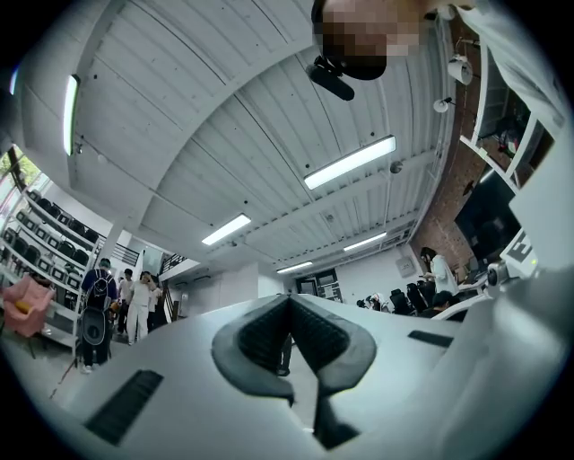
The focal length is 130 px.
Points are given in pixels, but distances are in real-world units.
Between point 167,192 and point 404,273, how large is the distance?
22.474 ft

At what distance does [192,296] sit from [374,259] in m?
7.09

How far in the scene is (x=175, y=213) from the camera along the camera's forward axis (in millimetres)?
2103

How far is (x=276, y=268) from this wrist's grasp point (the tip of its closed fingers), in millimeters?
4561

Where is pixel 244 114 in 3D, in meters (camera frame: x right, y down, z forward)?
(-0.441, -1.191, 1.130)

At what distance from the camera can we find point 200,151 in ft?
4.47

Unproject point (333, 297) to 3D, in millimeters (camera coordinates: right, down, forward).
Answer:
(1683, 2506, 4491)

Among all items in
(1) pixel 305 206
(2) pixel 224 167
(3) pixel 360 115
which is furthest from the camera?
(1) pixel 305 206

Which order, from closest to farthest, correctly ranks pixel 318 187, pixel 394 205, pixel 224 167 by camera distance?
pixel 224 167 < pixel 318 187 < pixel 394 205

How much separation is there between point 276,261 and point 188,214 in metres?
2.96

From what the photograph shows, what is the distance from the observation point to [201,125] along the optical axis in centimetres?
112.2

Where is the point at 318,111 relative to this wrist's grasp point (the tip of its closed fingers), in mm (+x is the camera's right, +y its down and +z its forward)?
(336, -1318, 1066)

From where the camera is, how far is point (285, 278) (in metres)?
4.85

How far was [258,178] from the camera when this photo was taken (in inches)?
71.60

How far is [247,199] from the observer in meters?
2.12

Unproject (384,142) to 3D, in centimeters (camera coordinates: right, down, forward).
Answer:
(105.0, -93.5, 113.0)

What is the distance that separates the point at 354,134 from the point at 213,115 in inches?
64.85

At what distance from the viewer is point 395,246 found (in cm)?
436.7

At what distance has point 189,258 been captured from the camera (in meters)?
2.95

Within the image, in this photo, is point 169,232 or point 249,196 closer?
point 249,196

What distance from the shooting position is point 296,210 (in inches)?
95.89

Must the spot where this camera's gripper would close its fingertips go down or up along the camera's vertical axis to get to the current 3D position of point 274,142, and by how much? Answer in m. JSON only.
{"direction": "up", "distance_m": 1.072}

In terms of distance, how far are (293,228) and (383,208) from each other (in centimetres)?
211.7

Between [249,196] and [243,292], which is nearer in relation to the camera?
[249,196]

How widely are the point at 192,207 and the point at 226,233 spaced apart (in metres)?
0.80

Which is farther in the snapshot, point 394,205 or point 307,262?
point 307,262

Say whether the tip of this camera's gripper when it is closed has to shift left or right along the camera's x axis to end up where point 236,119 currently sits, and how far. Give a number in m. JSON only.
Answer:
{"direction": "left", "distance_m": 0.543}
